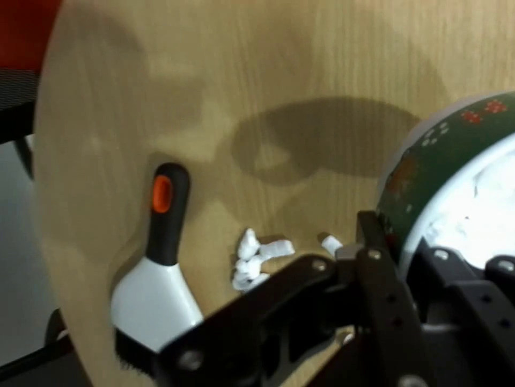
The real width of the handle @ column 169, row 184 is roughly 3 centimeters.
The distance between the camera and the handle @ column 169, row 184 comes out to 37 centimeters.
